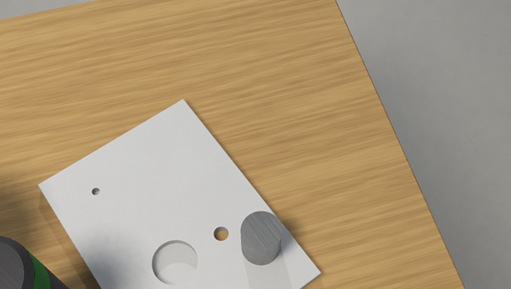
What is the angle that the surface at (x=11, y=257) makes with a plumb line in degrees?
90

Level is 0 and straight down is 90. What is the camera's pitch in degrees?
62

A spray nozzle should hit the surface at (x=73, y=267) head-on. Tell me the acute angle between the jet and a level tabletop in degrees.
90

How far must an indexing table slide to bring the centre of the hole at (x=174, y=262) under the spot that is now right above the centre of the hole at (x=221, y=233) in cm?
4.1

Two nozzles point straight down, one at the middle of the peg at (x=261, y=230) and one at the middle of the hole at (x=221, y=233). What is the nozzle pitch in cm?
3.2

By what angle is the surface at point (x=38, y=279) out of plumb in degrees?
0

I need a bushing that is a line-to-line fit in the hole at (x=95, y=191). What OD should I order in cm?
0.6

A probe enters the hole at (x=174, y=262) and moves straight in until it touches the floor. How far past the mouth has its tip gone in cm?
0.8

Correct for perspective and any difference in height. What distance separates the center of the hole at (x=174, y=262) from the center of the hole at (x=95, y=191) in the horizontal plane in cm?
8.8

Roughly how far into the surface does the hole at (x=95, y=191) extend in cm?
0.7

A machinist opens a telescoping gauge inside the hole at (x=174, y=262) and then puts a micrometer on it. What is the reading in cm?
3.5

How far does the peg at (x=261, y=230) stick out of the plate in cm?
3.5

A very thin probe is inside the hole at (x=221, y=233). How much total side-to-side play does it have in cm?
1.2

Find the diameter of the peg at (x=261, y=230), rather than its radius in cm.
3.0

